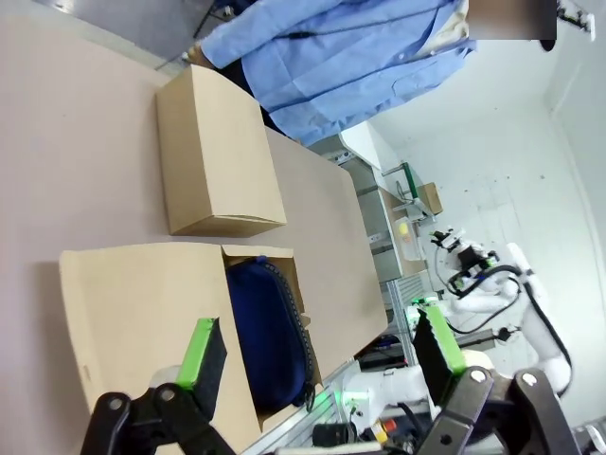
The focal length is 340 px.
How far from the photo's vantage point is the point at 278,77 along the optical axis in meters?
0.729

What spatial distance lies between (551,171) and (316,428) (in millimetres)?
3203

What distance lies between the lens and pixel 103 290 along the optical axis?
0.279 metres

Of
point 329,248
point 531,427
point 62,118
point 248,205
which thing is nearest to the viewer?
point 531,427

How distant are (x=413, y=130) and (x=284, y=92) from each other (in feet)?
9.374

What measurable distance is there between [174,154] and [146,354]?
28.3cm

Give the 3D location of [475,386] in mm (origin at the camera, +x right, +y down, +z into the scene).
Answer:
(49, 43, 82)

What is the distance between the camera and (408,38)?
2.122 feet

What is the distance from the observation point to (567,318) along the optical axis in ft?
7.931

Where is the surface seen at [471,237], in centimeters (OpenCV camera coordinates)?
(159.9, 4.7, 300.1)

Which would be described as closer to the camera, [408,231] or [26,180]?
[26,180]

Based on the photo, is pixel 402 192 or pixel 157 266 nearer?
pixel 157 266

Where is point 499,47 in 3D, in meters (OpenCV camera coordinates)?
(1.623, -1.522, 2.216)

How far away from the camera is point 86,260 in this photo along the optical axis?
276 millimetres

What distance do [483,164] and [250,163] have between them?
317.3cm

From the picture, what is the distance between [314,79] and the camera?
72.7 centimetres

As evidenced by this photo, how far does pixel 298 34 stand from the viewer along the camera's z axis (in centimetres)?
66.9

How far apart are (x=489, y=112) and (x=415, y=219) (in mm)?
1652

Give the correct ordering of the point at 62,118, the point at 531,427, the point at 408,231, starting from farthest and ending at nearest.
the point at 408,231 → the point at 62,118 → the point at 531,427

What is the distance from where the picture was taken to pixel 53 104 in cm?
32.3

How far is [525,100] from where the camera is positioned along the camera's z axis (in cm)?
280.8

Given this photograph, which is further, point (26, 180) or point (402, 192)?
point (402, 192)

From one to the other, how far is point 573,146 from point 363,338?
123.72 inches
